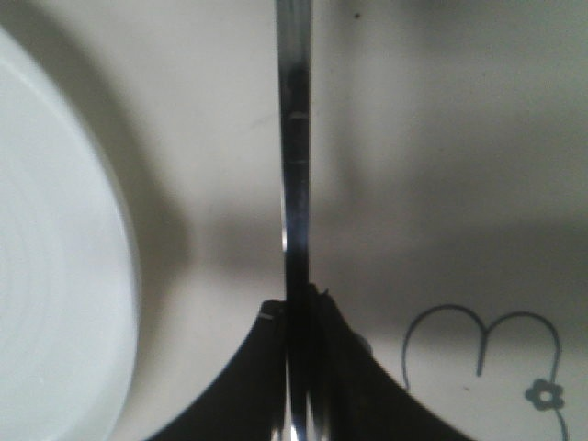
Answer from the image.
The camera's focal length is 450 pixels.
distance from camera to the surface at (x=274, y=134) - 14.0 cm
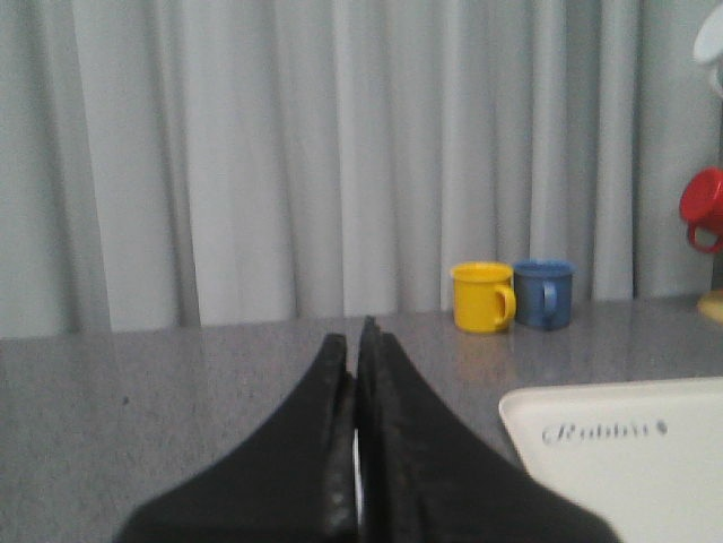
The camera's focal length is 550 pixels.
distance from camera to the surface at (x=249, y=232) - 73.5 cm
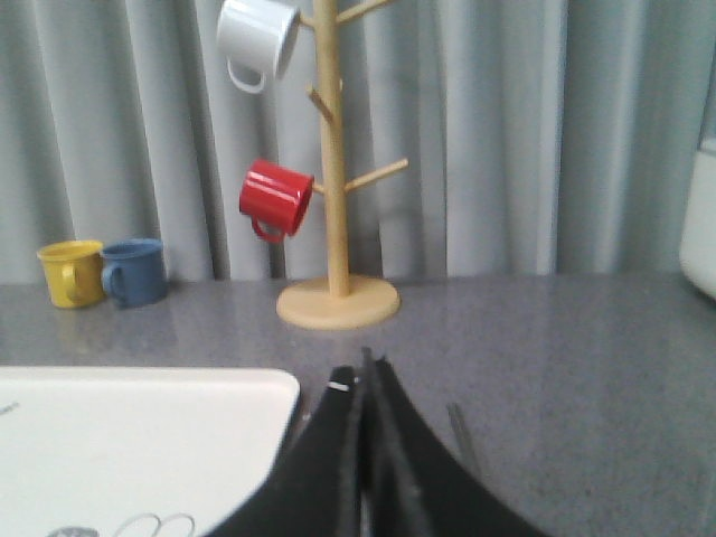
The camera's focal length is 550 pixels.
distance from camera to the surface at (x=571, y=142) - 69.5 cm
